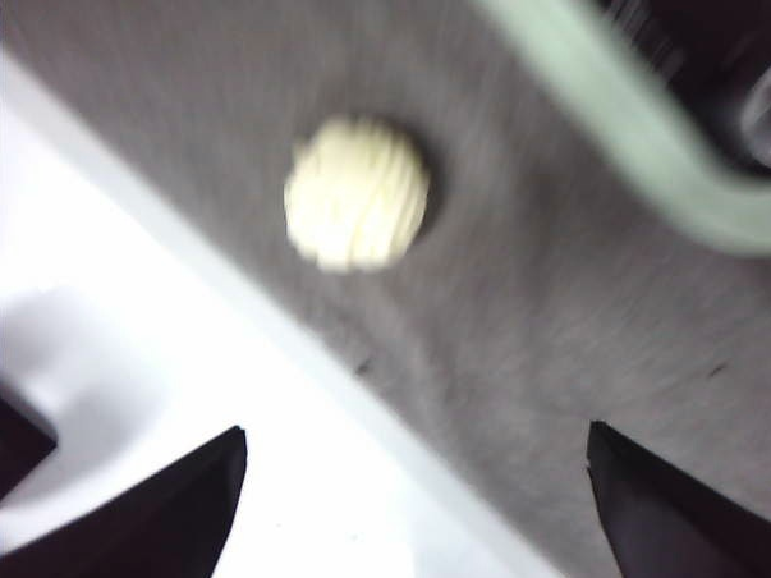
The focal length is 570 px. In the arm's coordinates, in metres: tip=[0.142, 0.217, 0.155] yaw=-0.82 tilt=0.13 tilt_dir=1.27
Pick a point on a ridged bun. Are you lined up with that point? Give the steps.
Ridged bun: at (356, 192)
Where the gripper would land: (437, 296)
Offset right in the image ~ -0.030 m
Offset up in the image ~ 0.046 m
Image right, in the arm's axes = (cos(yaw), sin(yaw)) = (cos(-0.82), sin(-0.82)) = (0.682, -0.731)
Image up, in the arm's axes = (-sin(yaw), cos(yaw)) = (0.731, 0.682)
Move = offset right * image right + offset up * image up = -0.030 * (0.682, -0.731) + 0.046 * (0.731, 0.682) = (0.013, 0.053) m
Target = tip + move = (0.142, 0.217) + (0.013, 0.053) = (0.155, 0.270) m
Length of the move = sqrt(0.013**2 + 0.053**2) = 0.055 m
Lined up (within 0.02 m)? 0.055 >= 0.02, so no
